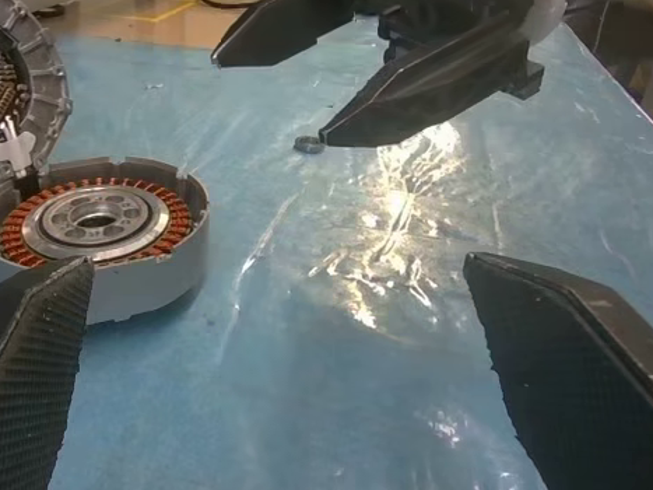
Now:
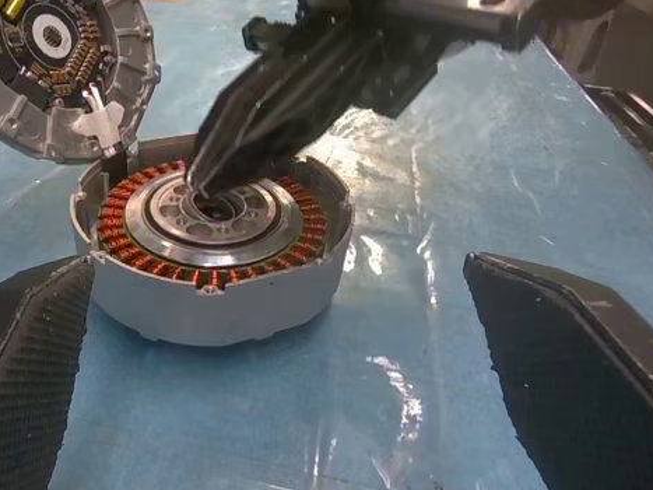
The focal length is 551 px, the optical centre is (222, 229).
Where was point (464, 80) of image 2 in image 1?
[543, 132]
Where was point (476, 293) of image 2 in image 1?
on the gripper
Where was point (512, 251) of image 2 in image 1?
hidden
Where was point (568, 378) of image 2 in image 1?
on the gripper
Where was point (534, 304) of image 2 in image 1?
on the gripper
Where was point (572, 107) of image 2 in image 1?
out of view
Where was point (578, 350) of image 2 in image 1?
on the gripper
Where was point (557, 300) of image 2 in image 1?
on the gripper
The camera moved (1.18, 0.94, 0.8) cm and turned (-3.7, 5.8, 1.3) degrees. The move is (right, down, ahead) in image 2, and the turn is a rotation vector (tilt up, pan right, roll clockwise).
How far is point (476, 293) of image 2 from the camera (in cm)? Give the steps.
Match in image 1: it moves with the camera, so can't triangulate
Depth by eye ≈ 9.8 cm
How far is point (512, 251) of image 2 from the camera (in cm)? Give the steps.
Match in image 1: hidden, so can't triangulate
Depth by eye ≈ 22.9 cm
